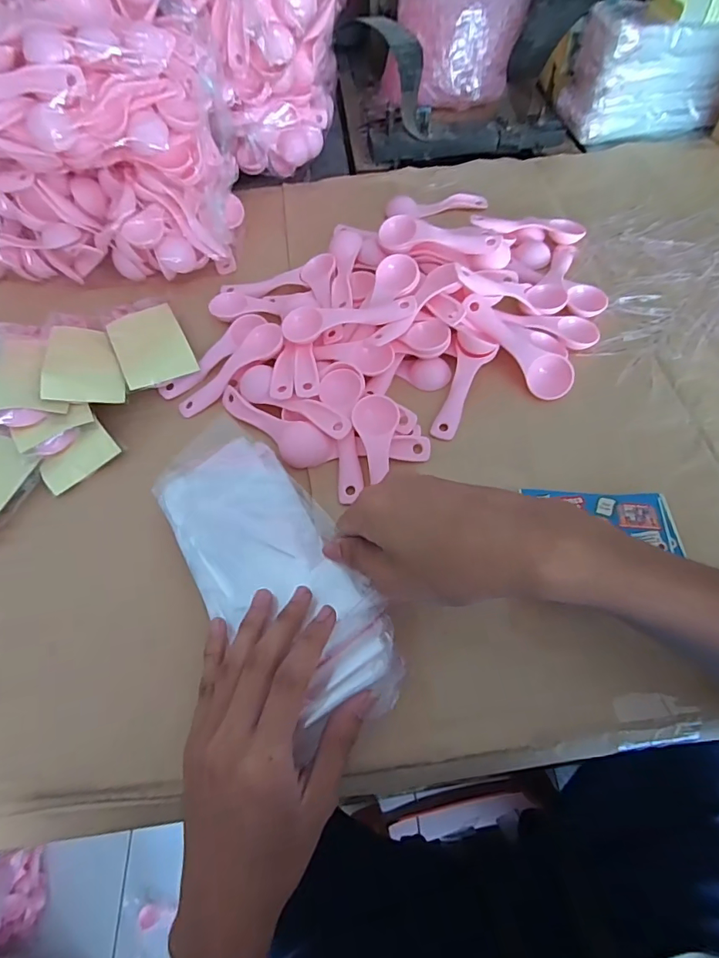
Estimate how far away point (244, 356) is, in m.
0.397
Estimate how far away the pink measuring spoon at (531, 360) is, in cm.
38.3
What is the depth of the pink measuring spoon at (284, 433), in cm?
37.1
